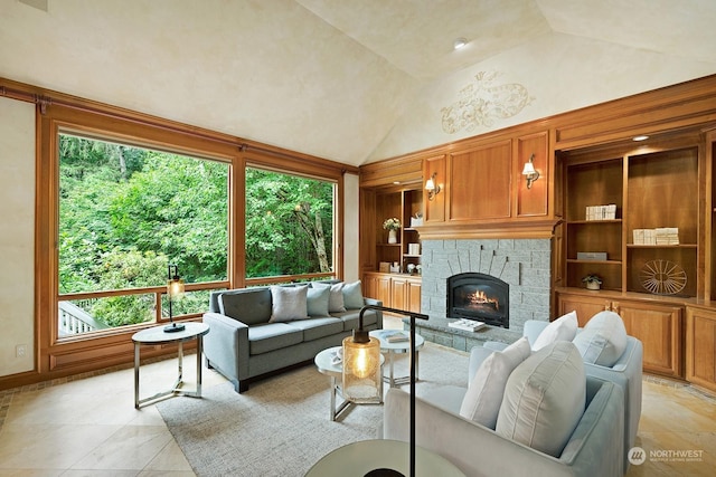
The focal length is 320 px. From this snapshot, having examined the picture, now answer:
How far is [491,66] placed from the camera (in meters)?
4.16

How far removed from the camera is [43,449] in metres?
2.12

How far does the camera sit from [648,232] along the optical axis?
3.60 meters

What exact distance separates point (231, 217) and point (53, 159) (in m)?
1.90

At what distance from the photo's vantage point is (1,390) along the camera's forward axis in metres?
2.95

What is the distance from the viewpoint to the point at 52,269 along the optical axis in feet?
10.7

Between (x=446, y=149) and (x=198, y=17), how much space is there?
3.47 m

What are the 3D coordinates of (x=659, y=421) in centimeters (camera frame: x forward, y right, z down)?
(247, 231, 141)

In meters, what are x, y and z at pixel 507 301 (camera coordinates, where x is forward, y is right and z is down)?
(4.25, 1.97, 0.83)

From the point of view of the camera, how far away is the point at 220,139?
4.43 meters

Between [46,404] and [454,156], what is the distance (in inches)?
207

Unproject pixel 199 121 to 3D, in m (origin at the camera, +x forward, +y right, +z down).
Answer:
(4.15, -2.04, -1.51)

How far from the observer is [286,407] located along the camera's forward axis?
2.67 meters

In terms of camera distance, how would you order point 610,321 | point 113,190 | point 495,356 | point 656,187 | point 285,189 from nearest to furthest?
point 495,356 → point 610,321 → point 656,187 → point 113,190 → point 285,189

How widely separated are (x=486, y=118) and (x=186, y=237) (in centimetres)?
470

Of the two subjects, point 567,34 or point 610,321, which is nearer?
point 610,321

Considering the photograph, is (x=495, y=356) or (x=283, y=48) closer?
(x=495, y=356)

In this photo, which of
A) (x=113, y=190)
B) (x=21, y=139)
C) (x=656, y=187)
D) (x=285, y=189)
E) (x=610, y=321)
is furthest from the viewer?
(x=285, y=189)

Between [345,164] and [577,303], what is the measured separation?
4.22 m

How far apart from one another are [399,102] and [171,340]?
452cm

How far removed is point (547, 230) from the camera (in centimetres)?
385

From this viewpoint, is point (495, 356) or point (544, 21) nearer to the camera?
point (495, 356)

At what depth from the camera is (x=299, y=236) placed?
19.3 ft
